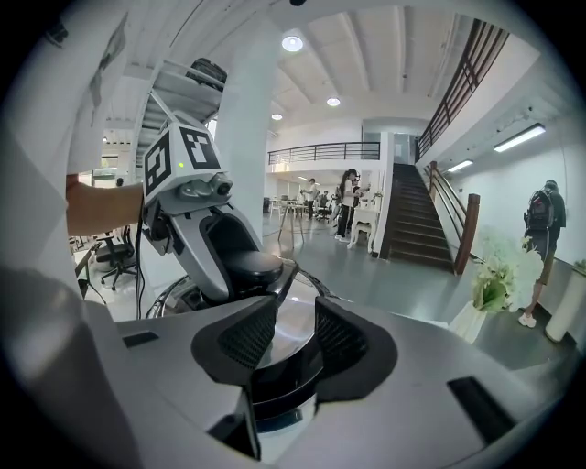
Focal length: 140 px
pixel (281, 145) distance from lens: 699.8 cm
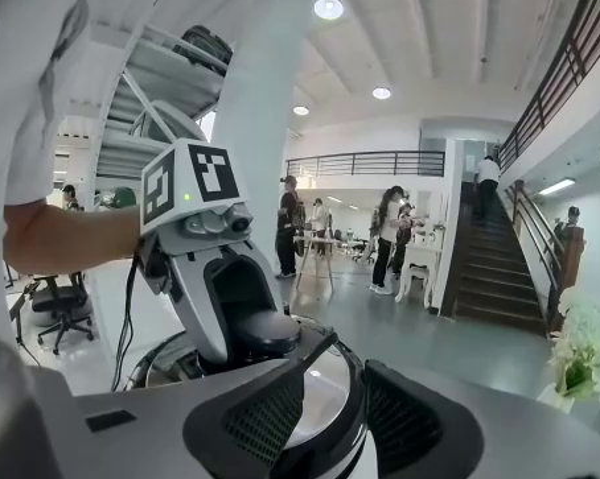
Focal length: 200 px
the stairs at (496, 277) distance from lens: 191.2 cm
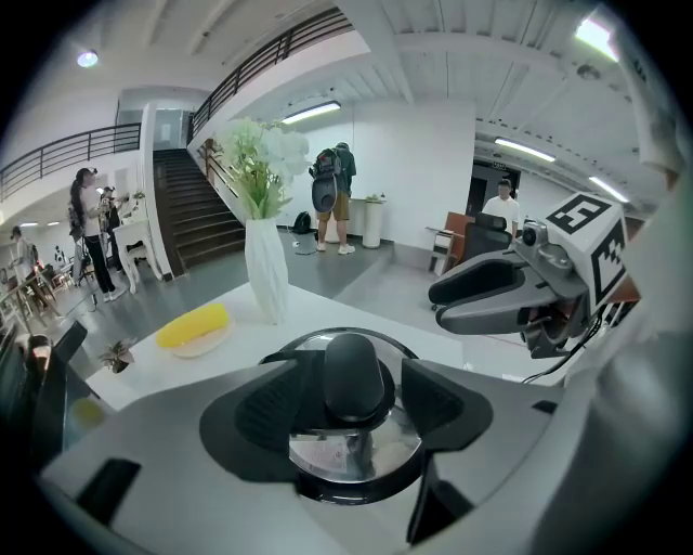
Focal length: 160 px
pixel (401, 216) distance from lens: 255.6 cm
